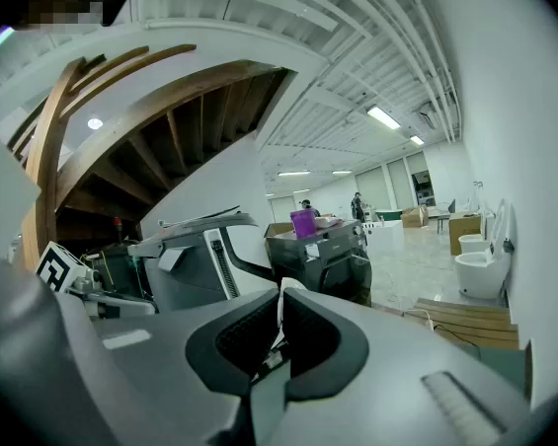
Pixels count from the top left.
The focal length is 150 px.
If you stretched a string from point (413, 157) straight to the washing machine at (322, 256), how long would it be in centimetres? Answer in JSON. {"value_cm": 615.9}
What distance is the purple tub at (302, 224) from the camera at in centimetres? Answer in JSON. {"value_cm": 93.0}
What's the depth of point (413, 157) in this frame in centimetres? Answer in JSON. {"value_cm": 392.6}
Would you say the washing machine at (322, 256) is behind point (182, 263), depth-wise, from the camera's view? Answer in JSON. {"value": true}
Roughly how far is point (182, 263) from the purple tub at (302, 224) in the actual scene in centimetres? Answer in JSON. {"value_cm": 68.8}
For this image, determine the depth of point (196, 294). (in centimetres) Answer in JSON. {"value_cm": 58.2}
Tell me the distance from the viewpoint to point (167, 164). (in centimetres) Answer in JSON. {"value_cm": 126.9}
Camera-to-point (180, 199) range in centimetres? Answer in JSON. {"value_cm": 168.2}
